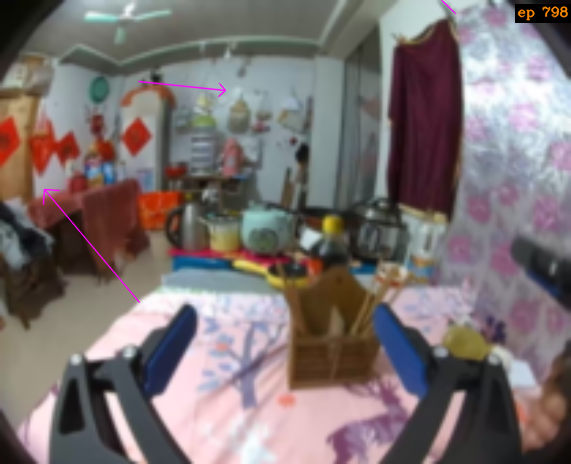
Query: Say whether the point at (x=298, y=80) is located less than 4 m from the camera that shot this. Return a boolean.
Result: True
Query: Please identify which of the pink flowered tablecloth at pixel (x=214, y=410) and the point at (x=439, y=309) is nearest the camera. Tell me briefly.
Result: The pink flowered tablecloth at pixel (x=214, y=410) is closer.
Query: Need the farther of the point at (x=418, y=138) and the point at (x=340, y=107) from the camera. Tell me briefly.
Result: I think the point at (x=340, y=107).
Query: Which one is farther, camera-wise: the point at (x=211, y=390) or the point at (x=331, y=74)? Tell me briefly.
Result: Probably the point at (x=331, y=74).
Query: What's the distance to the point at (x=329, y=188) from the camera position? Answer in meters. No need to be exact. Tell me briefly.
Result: Around 2.2 m.
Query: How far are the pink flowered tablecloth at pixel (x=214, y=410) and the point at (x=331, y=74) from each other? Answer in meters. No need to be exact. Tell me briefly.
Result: roughly 2.6 m
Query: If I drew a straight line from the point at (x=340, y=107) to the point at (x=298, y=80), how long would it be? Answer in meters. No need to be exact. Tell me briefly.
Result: Around 0.6 m.
